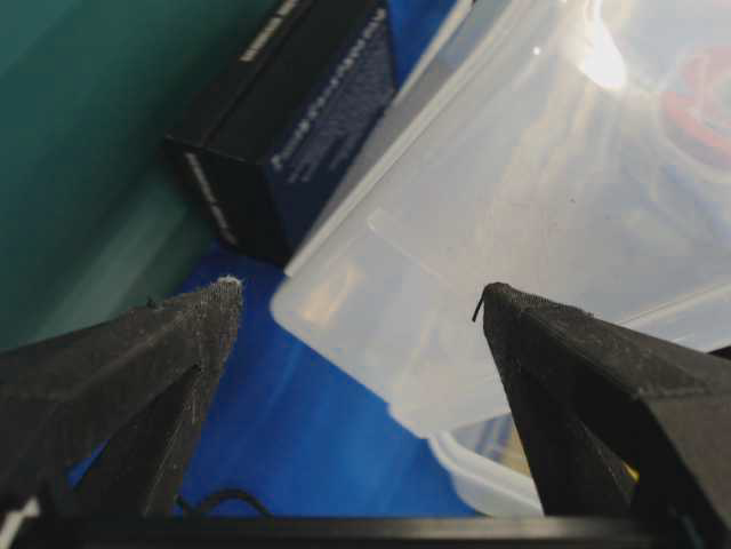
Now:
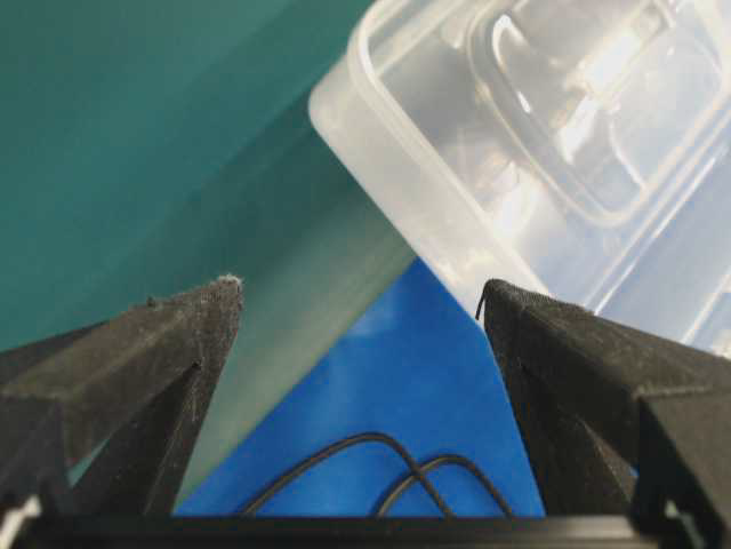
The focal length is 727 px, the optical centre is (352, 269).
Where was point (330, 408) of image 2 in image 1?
hidden
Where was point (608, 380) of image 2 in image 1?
on the gripper
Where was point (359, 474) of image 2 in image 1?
hidden
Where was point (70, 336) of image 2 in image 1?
on the gripper
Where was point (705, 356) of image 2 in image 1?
on the gripper
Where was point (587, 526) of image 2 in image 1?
on the gripper
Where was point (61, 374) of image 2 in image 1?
on the gripper
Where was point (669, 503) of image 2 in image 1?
on the gripper
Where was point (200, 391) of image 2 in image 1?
on the gripper
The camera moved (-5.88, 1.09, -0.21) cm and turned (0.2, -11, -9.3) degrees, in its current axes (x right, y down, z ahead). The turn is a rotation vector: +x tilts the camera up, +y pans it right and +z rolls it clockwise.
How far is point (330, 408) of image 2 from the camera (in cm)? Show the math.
Same point in image 1: hidden, so can't triangulate
Estimated depth ≈ 36.7 cm
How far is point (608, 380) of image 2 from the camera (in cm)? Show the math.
Same point in image 1: it moves with the camera, so can't triangulate
Estimated depth ≈ 10.0 cm
